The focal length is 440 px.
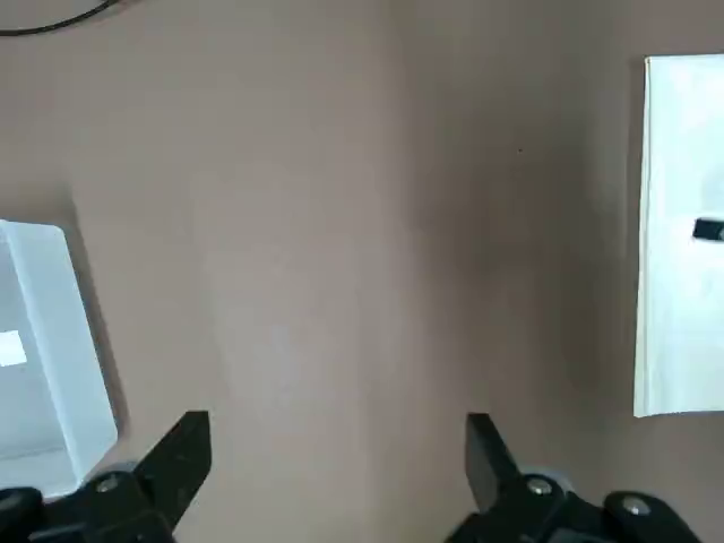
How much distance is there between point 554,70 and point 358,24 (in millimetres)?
251

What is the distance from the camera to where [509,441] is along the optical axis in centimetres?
61.0

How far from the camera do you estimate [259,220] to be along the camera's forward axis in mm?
566

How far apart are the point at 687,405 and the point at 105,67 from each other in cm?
88.7

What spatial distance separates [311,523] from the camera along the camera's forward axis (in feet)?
2.06

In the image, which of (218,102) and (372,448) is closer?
(218,102)

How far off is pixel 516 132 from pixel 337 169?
9.07 inches

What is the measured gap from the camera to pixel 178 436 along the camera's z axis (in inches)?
4.80

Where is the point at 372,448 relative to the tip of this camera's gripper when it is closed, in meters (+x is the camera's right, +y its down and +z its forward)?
(0.021, 0.188, 0.455)

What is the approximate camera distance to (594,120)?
55.0 centimetres

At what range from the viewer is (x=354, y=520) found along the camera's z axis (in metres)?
0.63

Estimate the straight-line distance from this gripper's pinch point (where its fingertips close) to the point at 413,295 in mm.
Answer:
432

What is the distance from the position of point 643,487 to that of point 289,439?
508 mm

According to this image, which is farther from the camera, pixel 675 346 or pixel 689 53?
pixel 675 346

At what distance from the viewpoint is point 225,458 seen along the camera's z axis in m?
0.61

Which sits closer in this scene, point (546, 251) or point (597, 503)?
point (546, 251)

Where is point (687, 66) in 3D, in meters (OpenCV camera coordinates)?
(0.400, -0.262, 0.540)

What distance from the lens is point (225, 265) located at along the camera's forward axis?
22.62 inches

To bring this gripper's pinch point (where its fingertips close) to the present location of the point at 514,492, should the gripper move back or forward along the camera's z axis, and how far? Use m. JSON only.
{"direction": "back", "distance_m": 0.060}

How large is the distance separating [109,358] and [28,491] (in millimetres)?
568

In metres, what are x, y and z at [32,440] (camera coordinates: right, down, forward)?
(-0.458, 0.225, 0.600)

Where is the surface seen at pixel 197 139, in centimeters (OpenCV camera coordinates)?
(-21.0, -17.5, 55.2)

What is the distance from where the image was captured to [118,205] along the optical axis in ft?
1.85

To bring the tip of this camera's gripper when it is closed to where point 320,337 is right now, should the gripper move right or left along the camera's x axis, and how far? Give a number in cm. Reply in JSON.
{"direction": "left", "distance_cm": 5.0}

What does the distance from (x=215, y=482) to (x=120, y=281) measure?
1.016ft
